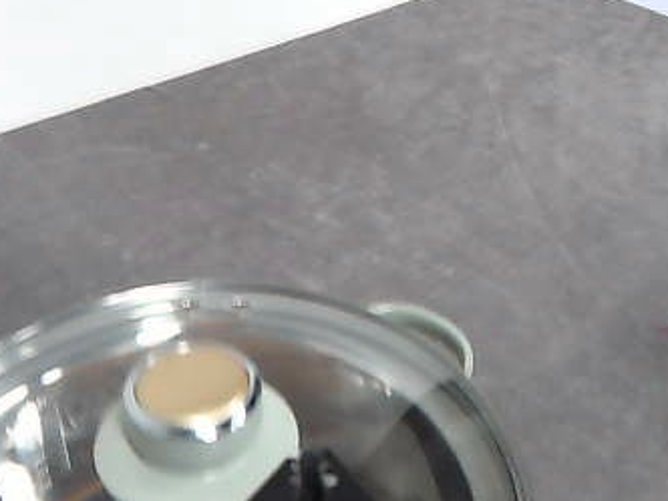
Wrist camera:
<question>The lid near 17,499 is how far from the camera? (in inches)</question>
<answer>roughly 15.1in</answer>
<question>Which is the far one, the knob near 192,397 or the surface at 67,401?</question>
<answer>the surface at 67,401</answer>
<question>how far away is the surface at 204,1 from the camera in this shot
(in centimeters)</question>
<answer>roughly 90.3cm</answer>
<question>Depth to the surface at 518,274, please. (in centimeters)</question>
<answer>roughly 67.0cm</answer>
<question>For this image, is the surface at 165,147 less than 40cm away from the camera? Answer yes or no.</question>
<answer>no</answer>
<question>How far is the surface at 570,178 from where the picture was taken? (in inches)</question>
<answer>roughly 30.7in</answer>
